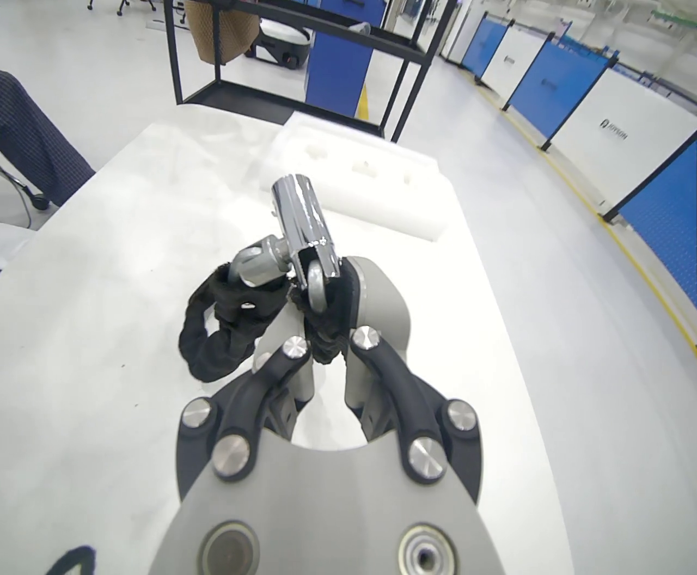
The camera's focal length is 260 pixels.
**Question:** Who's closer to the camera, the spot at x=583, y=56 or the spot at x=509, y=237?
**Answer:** the spot at x=509, y=237

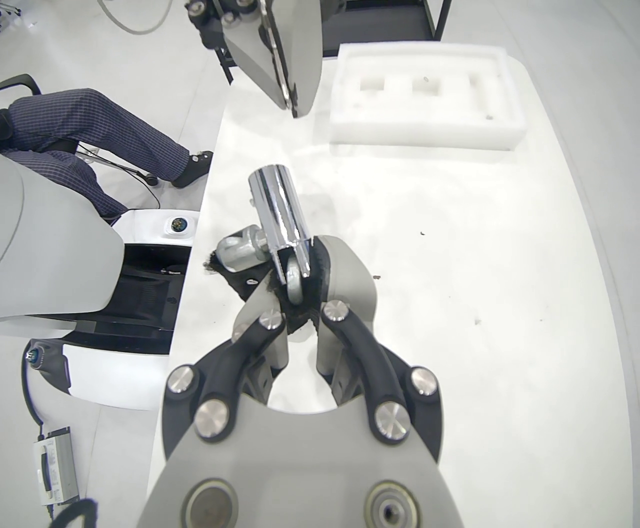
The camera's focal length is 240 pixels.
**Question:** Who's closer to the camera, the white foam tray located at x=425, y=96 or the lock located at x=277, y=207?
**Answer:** the lock

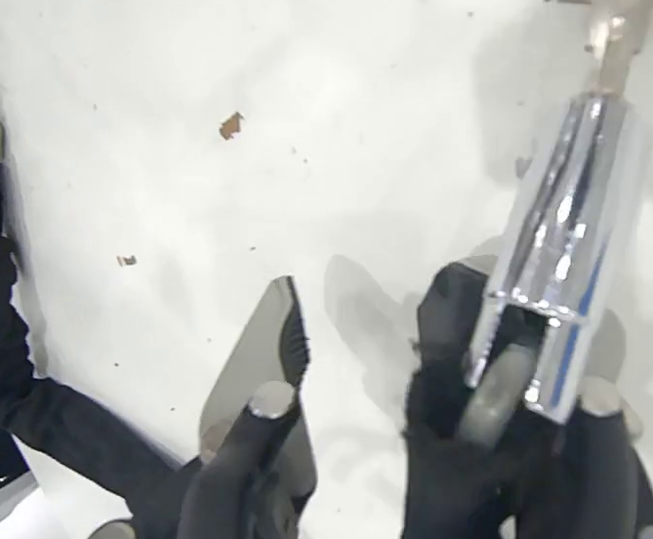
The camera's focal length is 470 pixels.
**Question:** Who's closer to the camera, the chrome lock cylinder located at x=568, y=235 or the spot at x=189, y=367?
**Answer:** the chrome lock cylinder located at x=568, y=235

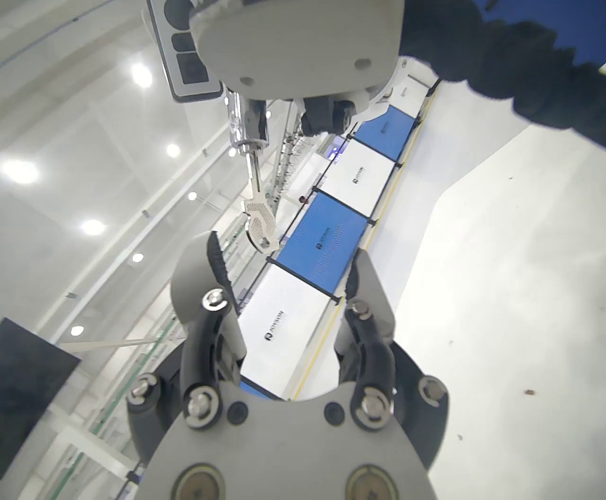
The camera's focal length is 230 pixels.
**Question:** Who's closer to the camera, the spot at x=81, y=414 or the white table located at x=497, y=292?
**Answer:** the white table located at x=497, y=292

